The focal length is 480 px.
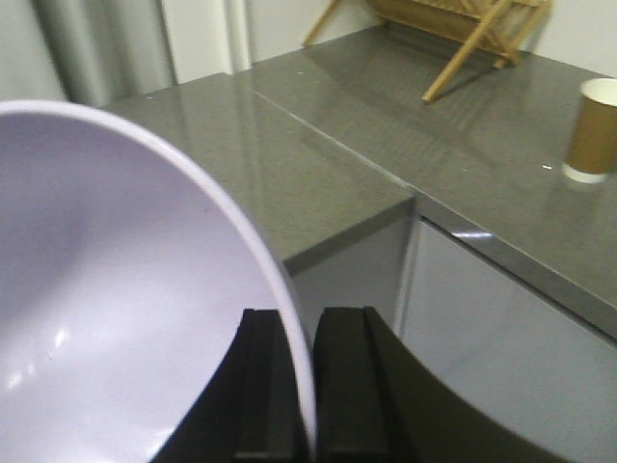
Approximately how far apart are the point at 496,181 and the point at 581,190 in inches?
4.61

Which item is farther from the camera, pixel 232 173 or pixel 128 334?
pixel 232 173

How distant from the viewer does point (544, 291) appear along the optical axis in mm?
616

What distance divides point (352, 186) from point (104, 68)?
0.619 m

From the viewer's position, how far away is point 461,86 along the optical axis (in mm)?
1018

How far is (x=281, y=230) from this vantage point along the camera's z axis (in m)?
0.686

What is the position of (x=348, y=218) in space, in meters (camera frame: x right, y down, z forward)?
(0.058, 0.002, 0.696)

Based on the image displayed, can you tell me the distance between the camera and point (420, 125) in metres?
0.891

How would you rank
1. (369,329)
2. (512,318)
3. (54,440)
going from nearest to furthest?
(369,329)
(54,440)
(512,318)

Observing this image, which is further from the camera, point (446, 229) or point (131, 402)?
point (446, 229)

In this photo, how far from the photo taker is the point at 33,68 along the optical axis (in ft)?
3.000

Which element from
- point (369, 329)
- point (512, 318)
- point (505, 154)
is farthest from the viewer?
point (505, 154)

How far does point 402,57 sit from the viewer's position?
1164mm

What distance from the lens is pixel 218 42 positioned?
1.098 m

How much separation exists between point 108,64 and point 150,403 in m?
1.006

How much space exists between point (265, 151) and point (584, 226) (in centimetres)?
51.3

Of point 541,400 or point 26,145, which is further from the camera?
point 541,400

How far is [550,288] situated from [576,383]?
0.143m

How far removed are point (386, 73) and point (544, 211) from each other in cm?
54.6

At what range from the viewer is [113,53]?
3.363 feet

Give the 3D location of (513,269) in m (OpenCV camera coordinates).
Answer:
(0.273, 0.070, 0.641)

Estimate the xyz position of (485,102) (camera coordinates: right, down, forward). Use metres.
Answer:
(0.350, -0.227, 0.952)

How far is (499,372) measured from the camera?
2.455 feet
